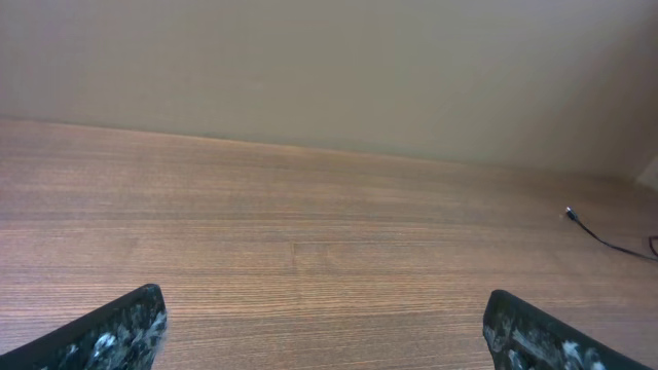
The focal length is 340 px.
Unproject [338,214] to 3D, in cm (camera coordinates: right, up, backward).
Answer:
(1.2, -3.9, -45.8)

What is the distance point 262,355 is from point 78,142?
439mm

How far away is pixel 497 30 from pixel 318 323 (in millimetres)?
607

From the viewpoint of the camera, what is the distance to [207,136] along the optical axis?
60.0 centimetres

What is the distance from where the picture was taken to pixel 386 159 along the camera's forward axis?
0.66 meters

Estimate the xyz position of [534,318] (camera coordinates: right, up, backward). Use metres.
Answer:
(0.046, -0.030, -0.075)

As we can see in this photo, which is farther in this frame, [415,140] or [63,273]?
[415,140]

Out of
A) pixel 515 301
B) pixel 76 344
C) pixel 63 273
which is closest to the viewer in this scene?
pixel 76 344

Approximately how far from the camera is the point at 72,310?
263 millimetres

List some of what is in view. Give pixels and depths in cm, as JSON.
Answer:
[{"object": "plain beige wall", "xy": [329, 71], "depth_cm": 58.8}]

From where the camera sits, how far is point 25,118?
20.52 inches

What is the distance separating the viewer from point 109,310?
0.07 m

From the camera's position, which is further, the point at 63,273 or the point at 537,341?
the point at 63,273

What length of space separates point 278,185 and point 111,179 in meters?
0.22

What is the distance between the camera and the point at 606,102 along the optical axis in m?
0.74

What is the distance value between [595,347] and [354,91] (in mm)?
591

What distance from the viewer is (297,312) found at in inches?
11.95

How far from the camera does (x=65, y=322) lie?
0.830 ft
